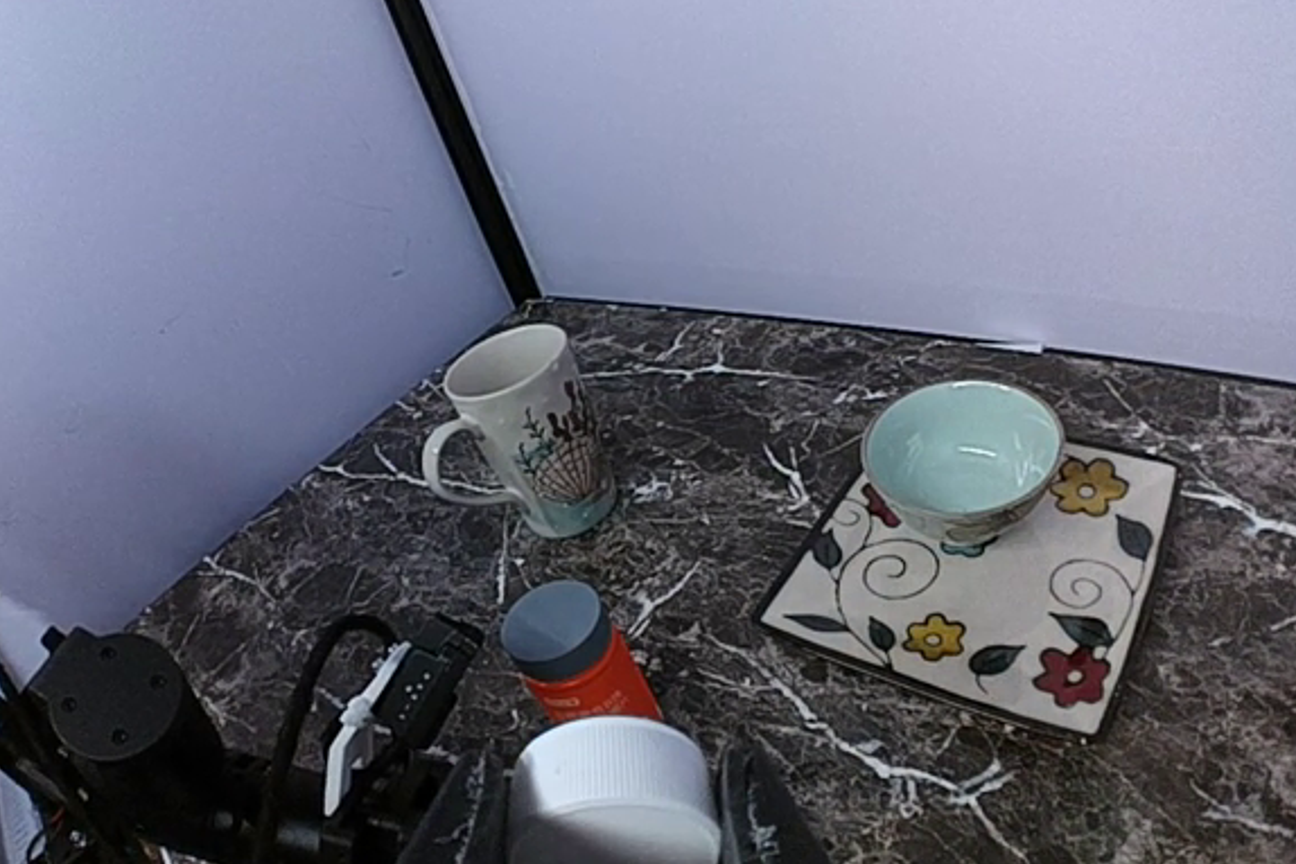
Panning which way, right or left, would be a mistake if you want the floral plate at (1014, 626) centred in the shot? left
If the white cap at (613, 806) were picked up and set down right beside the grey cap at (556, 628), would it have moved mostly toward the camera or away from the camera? away from the camera
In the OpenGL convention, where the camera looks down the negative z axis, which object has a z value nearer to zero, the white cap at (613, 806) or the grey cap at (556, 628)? the white cap
